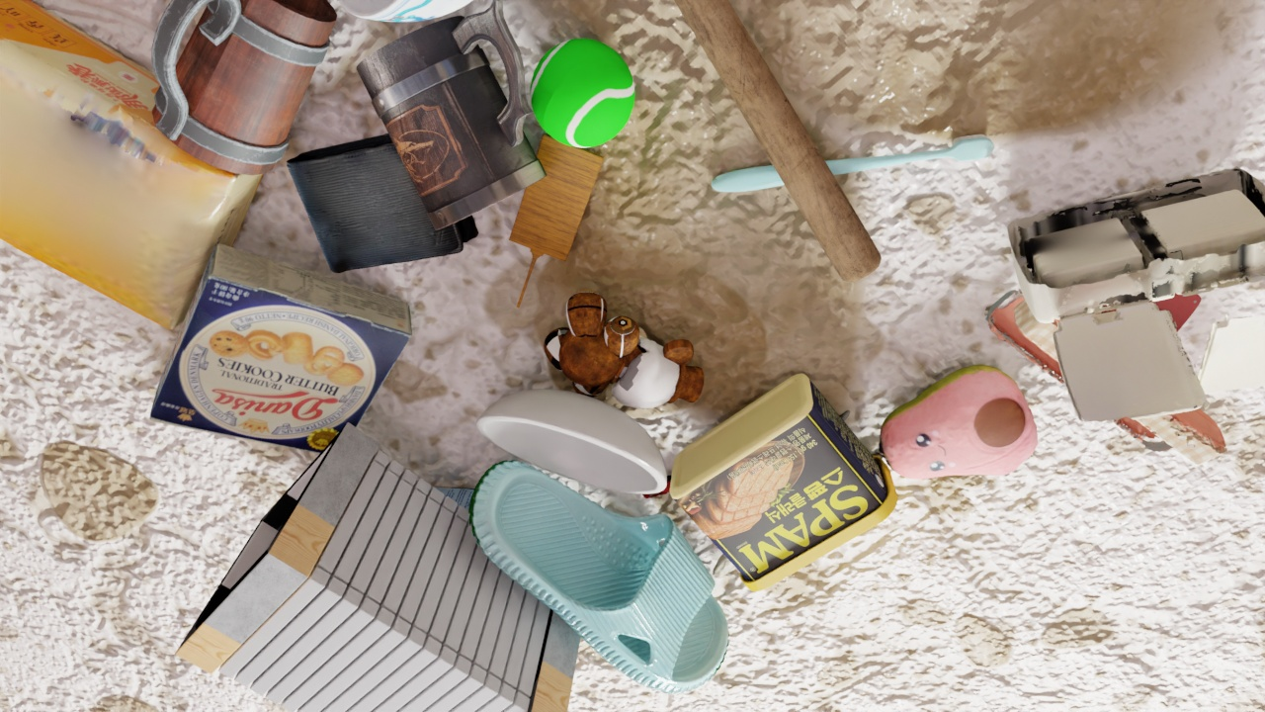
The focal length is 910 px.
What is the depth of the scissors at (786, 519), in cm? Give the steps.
Edge pixels: (717, 546), (864, 445)
Physical size across the view ≈ 14.7 cm
Apparent size = sqrt((864 - 717)^2 + (546 - 445)^2) = 178 px
Distance from the camera = focal length * physical size / apparent size = 910 * 14.7 / 178 = 75.2 cm
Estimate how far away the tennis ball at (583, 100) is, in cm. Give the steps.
Edge pixels: (582, 38), (582, 148)
Physical size across the view ≈ 6.9 cm
Apparent size = 148 - 38 = 110 px
Distance from the camera = focal length * physical size / apparent size = 910 * 6.9 / 110 = 57.1 cm
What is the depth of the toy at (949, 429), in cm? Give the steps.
Edge pixels: (880, 432), (1037, 432)
Physical size across the view ≈ 11.6 cm
Apparent size = 1037 - 880 = 157 px
Distance from the camera = focal length * physical size / apparent size = 910 * 11.6 / 157 = 67.2 cm
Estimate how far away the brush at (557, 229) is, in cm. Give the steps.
Edge pixels: (573, 147), (516, 306)
Physical size across the view ≈ 11.8 cm
Apparent size = sqrt((573 - 516)^2 + (306 - 147)^2) = 169 px
Distance from the camera = focal length * physical size / apparent size = 910 * 11.8 / 169 = 63.5 cm
